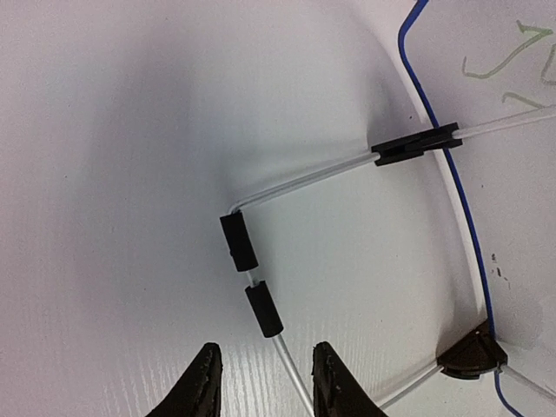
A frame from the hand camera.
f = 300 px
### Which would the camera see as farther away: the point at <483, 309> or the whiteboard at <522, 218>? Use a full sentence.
Between the point at <483, 309> and the whiteboard at <522, 218>, the greater distance from the camera belongs to the point at <483, 309>.

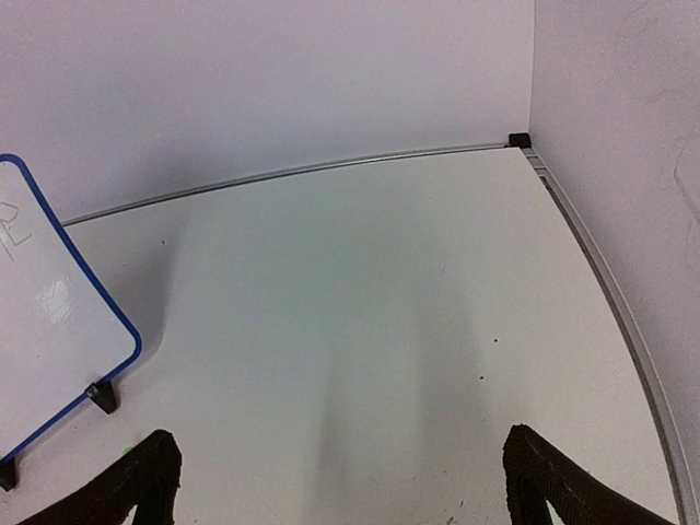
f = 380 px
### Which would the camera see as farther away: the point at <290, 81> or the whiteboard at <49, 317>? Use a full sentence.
Between the point at <290, 81> and the whiteboard at <49, 317>, the greater distance from the camera belongs to the point at <290, 81>.

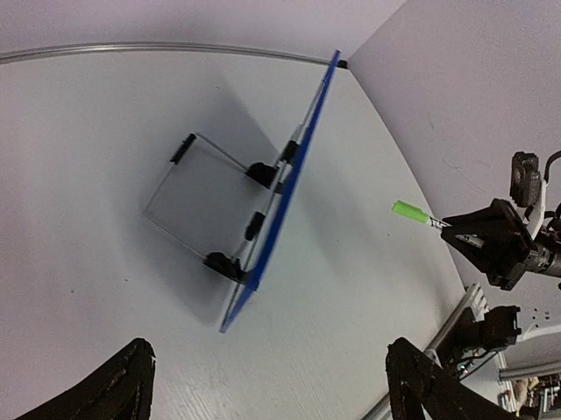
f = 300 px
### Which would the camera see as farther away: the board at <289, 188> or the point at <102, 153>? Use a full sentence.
Between the board at <289, 188> and the point at <102, 153>, the greater distance from the camera belongs to the point at <102, 153>.

